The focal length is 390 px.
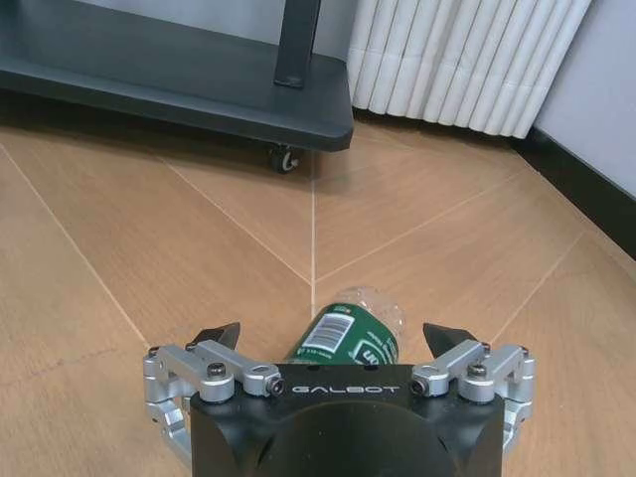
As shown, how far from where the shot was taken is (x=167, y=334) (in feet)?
0.901

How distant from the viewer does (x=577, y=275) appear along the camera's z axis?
0.448 metres

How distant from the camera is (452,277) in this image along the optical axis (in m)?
0.398

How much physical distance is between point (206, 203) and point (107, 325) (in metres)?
0.181

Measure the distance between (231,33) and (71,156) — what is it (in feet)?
1.659

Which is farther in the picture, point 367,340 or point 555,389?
point 555,389

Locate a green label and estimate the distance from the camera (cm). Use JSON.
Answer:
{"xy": [348, 324], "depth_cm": 23.1}

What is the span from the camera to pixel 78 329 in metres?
0.263

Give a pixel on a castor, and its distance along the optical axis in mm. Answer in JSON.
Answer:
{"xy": [287, 158], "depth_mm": 490}

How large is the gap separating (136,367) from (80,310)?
6.5 centimetres

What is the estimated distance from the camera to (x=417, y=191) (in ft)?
1.797

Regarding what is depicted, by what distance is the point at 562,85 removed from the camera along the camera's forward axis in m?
0.692

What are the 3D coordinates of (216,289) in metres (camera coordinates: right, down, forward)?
(-0.079, 0.039, 0.318)

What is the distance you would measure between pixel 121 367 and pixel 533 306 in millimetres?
369

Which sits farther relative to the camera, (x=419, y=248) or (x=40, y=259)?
(x=419, y=248)

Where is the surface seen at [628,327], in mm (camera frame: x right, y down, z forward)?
(317, 86, 386)

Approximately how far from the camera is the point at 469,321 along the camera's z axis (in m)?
0.349

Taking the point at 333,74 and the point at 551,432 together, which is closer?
the point at 551,432

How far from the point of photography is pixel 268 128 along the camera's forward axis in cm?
42.4
